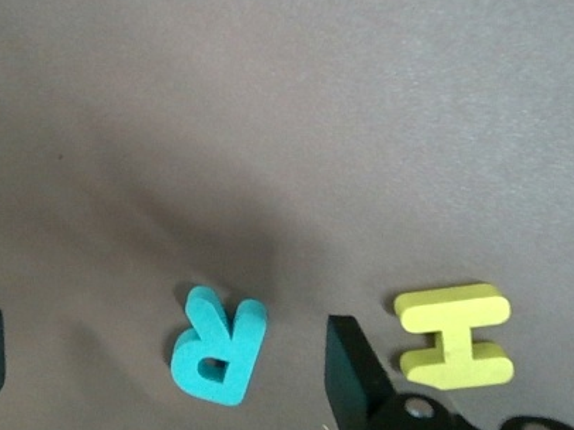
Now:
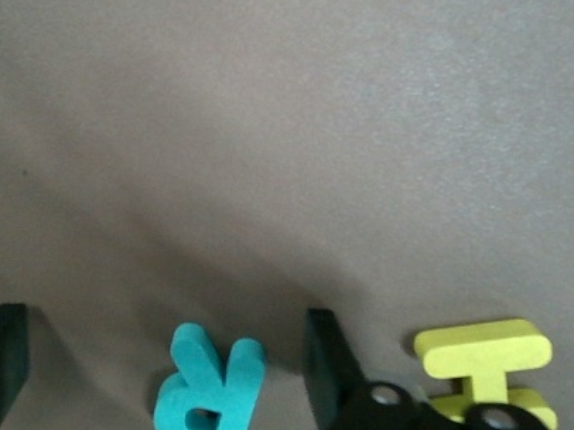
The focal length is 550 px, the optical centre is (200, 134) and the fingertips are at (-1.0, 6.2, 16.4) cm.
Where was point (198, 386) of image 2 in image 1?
[209, 339]
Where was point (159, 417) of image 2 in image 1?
[175, 365]
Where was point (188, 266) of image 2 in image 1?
[199, 236]
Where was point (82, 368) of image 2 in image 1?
[100, 319]
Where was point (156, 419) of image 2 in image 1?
[172, 366]
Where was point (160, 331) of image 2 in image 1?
[175, 291]
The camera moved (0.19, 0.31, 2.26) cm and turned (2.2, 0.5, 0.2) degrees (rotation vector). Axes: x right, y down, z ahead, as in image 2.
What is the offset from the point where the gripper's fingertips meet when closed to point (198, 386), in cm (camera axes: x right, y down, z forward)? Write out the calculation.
In image 1: (209, 339)
Lens distortion: small
With the camera's turn undone = (209, 339) rotated by (-2.2, -0.5, -0.2) degrees = (205, 363)
Shift in y = 363 − 386 = -23 px
Pixels from centre = 363 − 134 = 229 px
Depth = (focal length × move down − pixels from centre × move ahead) ÷ shift = (550 × 0.31 − 229 × 2.26) ÷ (-23) = (170.5 − 517.54) ÷ (-23) = -347.04 ÷ (-23) = 15.1 cm
Right of the camera = (x − centre x) × depth ÷ focal length = (198 − 200) × 15.1 ÷ 550 = -0.1 cm
Down from the camera = (y − centre y) × depth ÷ focal length = (386 − 134) × 15.1 ÷ 550 = 6.9 cm
From the fingertips = (right, down, depth) − fingertips = (-0.1, 6.9, 15.1) − (-1.0, 6.2, 16.4) = (0.9, 0.7, -1.3) cm
If I closed now, would that point be between the fingertips? yes
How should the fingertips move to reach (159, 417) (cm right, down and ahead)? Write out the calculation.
In image 1: (175, 365)
Lens distortion: small
With the camera's turn undone = (175, 365) rotated by (-2.2, -0.5, -0.2) degrees = (171, 390)
Shift in y = 390 − 417 = -27 px
Pixels from centre = 390 − 134 = 256 px
Depth = (focal length × move down − pixels from centre × move ahead) ÷ shift = (550 × 0.31 − 256 × 2.26) ÷ (-27) = (170.5 − 578.56) ÷ (-27) = -408.06 ÷ (-27) = 15.1 cm
Right of the camera = (x − centre x) × depth ÷ focal length = (159 − 200) × 15.1 ÷ 550 = -1.1 cm
Down from the camera = (y − centre y) × depth ÷ focal length = (417 − 134) × 15.1 ÷ 550 = 7.8 cm
From the fingertips = (right, down, depth) − fingertips = (-1.1, 7.8, 15.1) − (-1.0, 6.2, 16.4) = (-0.1, 1.6, -1.3) cm
If I closed now, would that point be between the fingertips? maybe
